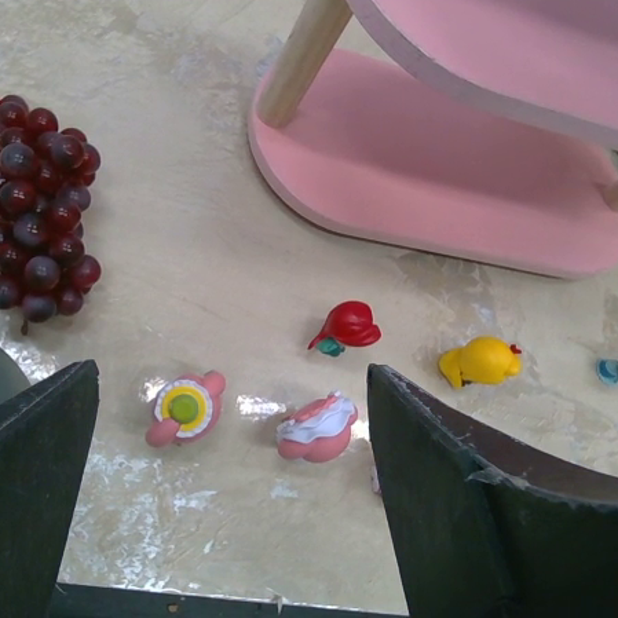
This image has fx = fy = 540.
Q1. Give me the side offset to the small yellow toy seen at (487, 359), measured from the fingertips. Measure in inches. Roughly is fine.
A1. right: 7in

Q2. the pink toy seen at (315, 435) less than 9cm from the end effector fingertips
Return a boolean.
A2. false

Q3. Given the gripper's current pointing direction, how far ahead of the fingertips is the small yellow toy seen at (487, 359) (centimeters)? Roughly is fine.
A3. 14cm

